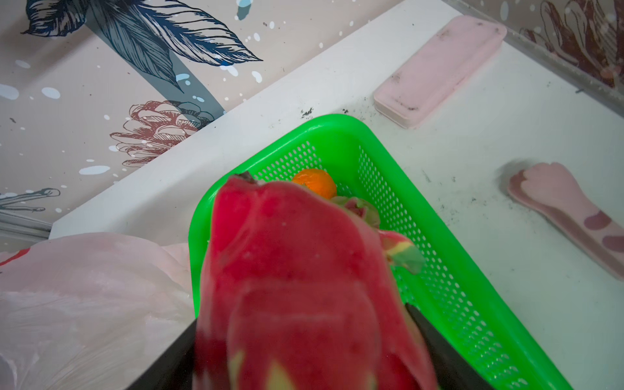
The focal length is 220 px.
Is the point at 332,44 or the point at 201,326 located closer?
the point at 201,326

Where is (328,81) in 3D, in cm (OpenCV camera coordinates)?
(3.6, -21.7, 46.1)

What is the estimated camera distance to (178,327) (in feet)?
0.890

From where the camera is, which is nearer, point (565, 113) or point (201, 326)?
point (201, 326)

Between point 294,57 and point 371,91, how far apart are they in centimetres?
22.0

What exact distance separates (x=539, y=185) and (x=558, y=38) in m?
0.290

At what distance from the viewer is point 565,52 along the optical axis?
34.5 cm

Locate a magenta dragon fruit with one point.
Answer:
[290, 270]

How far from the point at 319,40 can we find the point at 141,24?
344 mm

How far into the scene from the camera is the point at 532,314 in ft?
0.728

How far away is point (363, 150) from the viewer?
27.1 cm

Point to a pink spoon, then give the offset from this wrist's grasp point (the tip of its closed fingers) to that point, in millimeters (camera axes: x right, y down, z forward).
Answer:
(567, 216), offset (258, -27, 124)

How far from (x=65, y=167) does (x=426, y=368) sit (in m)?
0.799

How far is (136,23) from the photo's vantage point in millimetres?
389

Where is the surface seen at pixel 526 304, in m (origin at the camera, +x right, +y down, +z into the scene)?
(0.223, 0.109, 0.226)

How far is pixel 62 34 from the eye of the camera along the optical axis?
1.215 feet

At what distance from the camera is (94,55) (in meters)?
0.402

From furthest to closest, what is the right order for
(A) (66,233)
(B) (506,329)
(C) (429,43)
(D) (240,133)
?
(A) (66,233) → (D) (240,133) → (C) (429,43) → (B) (506,329)

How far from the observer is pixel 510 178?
0.276m
